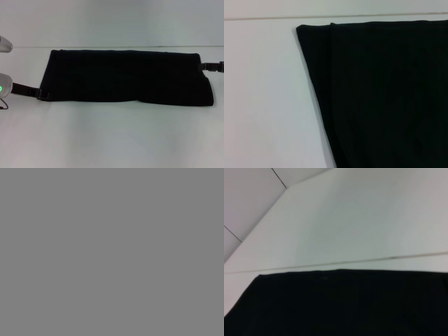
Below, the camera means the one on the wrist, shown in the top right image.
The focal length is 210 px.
Query: How far back from the lens is pixel [311, 6]? Answer in millimetres.
Result: around 307 millimeters
Query: From this vantage point, how far off is the shirt located at [381, 98]? Answer in millimetres.
Result: around 250 millimeters
Query: Need the closer of pixel [288, 20] and pixel [376, 128] to the camera.
Result: pixel [376, 128]
Query: camera to pixel [267, 7] distance pls
Answer in millimetres.
Result: around 284 millimeters
Query: Depth of pixel [298, 109] from the viewer? Answer in millimetres.
Result: around 223 millimeters
